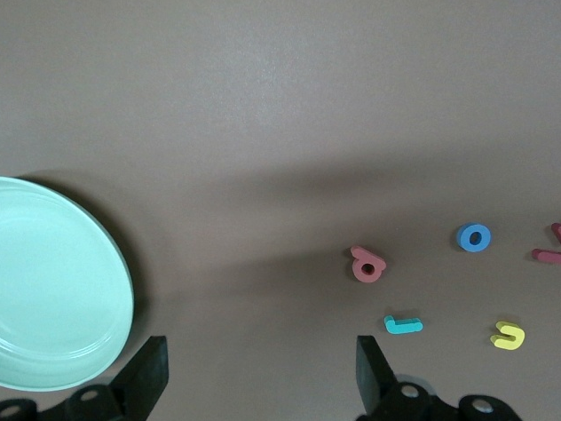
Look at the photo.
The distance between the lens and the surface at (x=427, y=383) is 12.7 in.
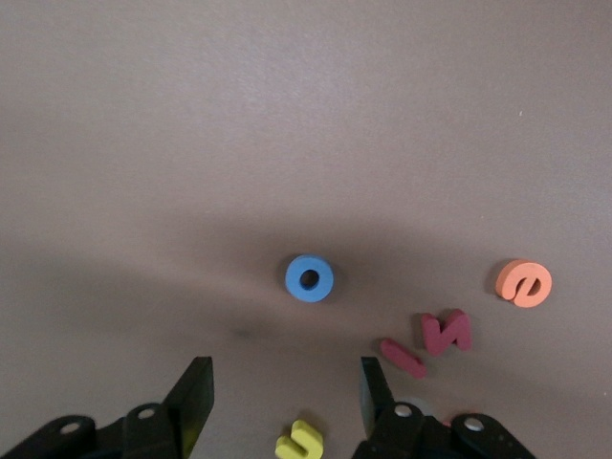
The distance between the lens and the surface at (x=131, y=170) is 7.5 in.
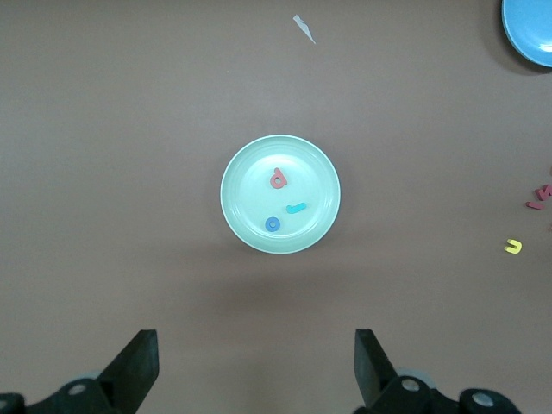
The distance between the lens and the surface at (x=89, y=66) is 21.3 in.
